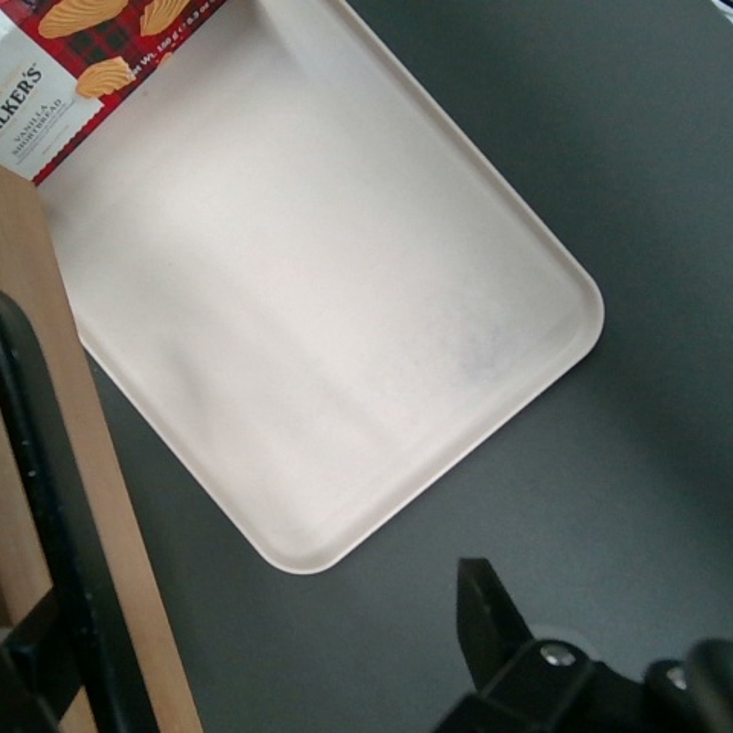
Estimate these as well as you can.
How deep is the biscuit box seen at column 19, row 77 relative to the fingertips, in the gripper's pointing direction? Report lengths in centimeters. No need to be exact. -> Roughly 18 centimeters.
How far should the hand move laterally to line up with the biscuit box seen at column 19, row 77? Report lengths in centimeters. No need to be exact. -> 15 centimeters left.
